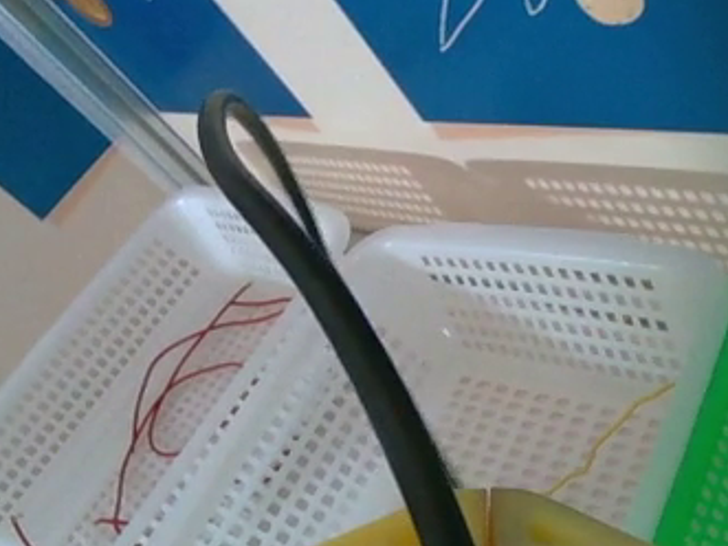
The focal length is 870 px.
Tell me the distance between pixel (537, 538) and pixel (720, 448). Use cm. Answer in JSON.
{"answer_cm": 30.8}
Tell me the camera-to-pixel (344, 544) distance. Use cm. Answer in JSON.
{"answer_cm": 8.0}
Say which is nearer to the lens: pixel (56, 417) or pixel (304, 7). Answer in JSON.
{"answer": "pixel (304, 7)"}
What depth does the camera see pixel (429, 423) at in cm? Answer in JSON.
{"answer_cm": 56.6}
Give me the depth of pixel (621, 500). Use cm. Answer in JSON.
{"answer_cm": 45.1}
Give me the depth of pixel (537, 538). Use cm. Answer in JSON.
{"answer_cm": 8.0}
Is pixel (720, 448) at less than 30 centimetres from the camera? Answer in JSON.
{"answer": false}
